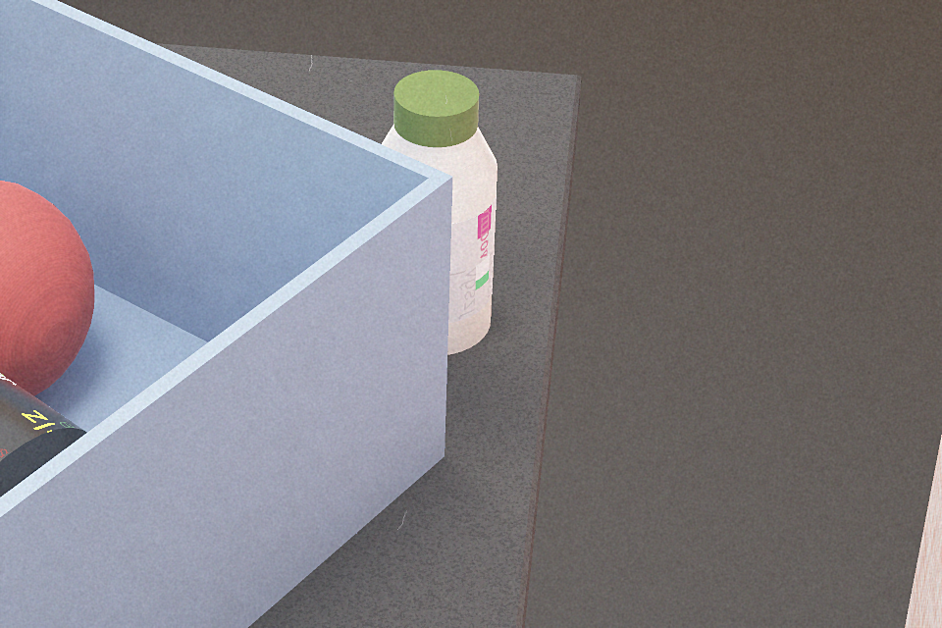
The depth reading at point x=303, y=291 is 0.76 meters.
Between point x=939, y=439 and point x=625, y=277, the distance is 0.31 meters.
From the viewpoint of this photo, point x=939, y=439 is 1.98 meters away.
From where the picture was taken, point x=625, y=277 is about 2.13 meters away.
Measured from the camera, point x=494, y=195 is 0.90 meters away.
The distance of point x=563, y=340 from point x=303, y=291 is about 1.31 meters.
